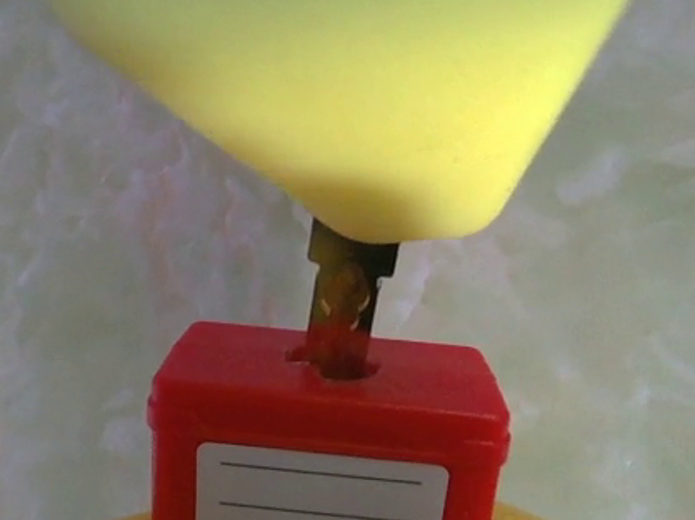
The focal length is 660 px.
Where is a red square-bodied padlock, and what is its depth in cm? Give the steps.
Location: (324, 514)
Opposite edges: (154, 508), (492, 508)
Apparent size = 492 - 154 = 338 px
Actual size ≈ 3.7 cm
Distance = focal length * actual size / apparent size = 660 * 3.7 / 338 = 7.2 cm
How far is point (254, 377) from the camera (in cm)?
7.1
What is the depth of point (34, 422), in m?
0.260
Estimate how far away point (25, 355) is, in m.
0.271
